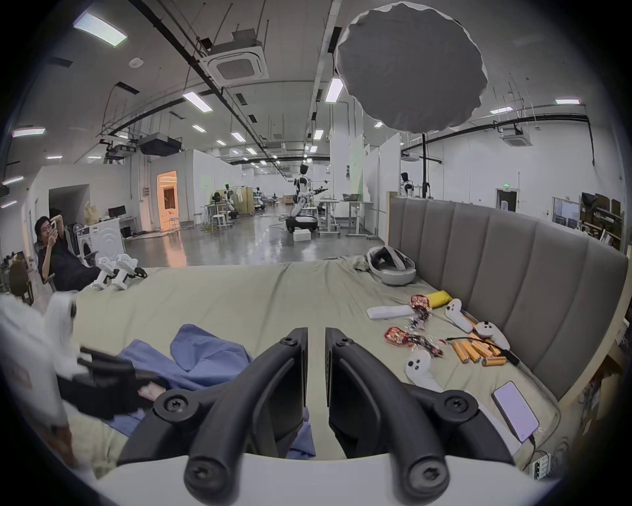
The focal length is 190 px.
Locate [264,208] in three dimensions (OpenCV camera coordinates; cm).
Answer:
(-191.3, -167.1, 665.9)

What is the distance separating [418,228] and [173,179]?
8116mm

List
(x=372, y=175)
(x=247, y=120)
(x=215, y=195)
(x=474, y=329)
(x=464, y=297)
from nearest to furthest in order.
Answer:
(x=474, y=329), (x=464, y=297), (x=372, y=175), (x=215, y=195), (x=247, y=120)

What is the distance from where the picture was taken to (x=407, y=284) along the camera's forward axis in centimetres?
70.8

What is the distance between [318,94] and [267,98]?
5.925 feet

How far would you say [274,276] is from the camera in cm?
84.0

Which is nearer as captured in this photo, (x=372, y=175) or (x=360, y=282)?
(x=360, y=282)

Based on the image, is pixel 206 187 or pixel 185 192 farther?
pixel 206 187

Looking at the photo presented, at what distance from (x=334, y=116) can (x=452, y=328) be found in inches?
265.05

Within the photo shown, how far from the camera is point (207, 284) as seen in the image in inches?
29.35

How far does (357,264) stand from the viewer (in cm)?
93.9

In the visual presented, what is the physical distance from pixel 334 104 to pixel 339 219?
403.2 cm

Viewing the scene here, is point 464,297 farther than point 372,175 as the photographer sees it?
No

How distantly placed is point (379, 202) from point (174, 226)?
22.728 feet

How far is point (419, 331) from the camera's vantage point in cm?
44.9

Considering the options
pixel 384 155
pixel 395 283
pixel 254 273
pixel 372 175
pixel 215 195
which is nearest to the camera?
pixel 395 283

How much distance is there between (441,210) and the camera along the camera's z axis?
23.46 inches

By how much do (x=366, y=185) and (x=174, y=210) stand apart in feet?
22.768

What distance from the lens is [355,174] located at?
387.7cm

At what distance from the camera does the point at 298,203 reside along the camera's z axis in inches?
163.03

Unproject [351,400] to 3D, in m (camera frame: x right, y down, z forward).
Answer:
(0.015, 0.063, 0.064)

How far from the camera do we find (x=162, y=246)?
3728 millimetres

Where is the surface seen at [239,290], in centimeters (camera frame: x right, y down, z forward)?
(-31.1, 14.8, 70.9)
